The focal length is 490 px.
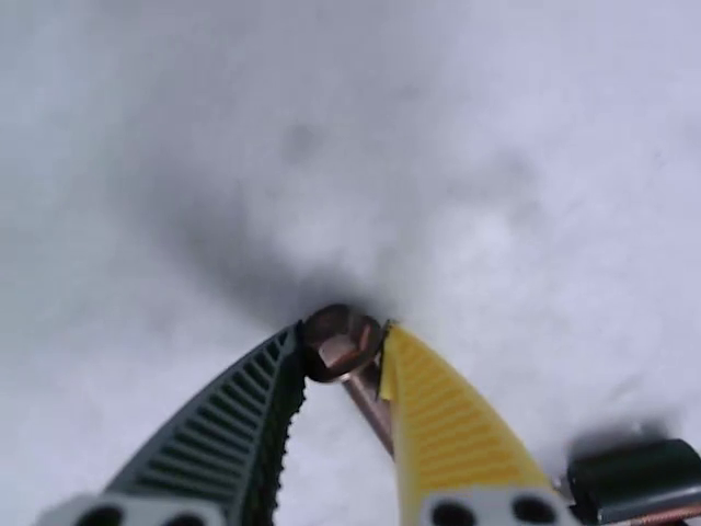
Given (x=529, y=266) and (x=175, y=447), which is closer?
(x=175, y=447)

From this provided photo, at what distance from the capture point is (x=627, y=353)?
138 millimetres

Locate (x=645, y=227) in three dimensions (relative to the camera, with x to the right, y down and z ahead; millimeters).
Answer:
(73, -9, 123)

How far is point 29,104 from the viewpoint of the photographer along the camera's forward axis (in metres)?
0.098

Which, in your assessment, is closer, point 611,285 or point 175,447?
point 175,447

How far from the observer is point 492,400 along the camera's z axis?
13.9 cm

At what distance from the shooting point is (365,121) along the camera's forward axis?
0.348 feet

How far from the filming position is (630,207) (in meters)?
0.121

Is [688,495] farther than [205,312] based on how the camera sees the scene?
Yes

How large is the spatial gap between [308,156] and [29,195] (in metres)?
0.059

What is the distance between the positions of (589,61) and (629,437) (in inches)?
4.35

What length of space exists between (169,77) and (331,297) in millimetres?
60

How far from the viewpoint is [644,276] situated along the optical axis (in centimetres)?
12.9

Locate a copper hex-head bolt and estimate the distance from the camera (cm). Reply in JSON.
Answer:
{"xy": [341, 343], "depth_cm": 11.3}

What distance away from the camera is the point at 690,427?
0.498 feet

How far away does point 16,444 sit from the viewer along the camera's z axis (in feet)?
0.421

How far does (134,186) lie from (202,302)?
0.100 feet

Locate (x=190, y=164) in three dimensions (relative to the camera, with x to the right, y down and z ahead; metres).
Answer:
(-0.035, -0.021, 0.106)
